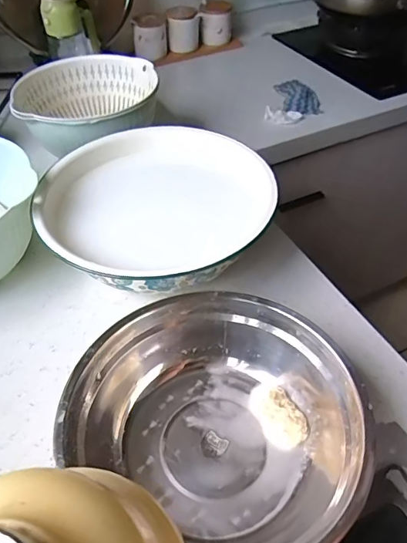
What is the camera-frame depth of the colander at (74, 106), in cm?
73.0
